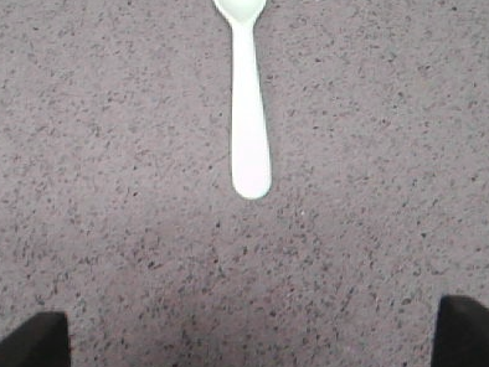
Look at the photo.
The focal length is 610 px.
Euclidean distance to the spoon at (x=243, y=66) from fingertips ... 10 in.
